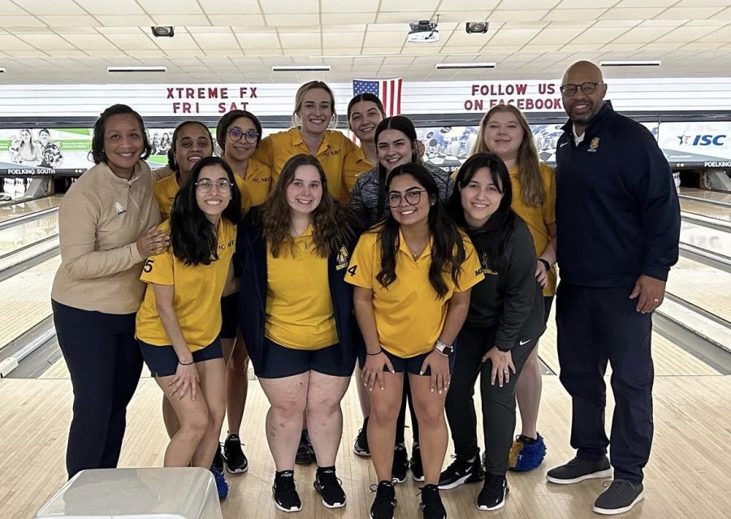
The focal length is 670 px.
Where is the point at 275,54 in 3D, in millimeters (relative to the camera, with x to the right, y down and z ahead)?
(-1031, -2361, 7668)

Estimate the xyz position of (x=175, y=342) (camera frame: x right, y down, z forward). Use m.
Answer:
(-0.57, 0.25, 2.00)

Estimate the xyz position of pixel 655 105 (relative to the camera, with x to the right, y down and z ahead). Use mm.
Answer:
(4776, -2545, 11008)

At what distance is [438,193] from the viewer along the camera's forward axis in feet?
6.80

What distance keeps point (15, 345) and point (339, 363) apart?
2.82 metres

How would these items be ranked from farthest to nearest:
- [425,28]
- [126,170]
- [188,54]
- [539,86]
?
1. [539,86]
2. [188,54]
3. [425,28]
4. [126,170]

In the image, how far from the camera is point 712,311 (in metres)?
4.73

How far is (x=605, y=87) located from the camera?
2.30m

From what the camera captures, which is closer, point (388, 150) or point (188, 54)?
point (388, 150)

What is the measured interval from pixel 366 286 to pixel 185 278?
54 cm

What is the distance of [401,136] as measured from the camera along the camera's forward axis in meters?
2.27

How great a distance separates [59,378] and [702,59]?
28.2 feet

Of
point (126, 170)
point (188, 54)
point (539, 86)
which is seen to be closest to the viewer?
point (126, 170)

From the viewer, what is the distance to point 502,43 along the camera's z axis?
7180 mm

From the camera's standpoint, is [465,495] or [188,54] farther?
[188,54]

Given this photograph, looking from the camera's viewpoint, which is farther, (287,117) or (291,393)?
(287,117)

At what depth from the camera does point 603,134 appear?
2236mm

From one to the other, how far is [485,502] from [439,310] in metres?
0.69

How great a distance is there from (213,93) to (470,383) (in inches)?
362

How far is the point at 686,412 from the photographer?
3.01 metres

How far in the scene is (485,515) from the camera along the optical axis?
2.19m

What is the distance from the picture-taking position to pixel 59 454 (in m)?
2.64

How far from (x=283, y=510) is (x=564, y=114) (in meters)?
9.83
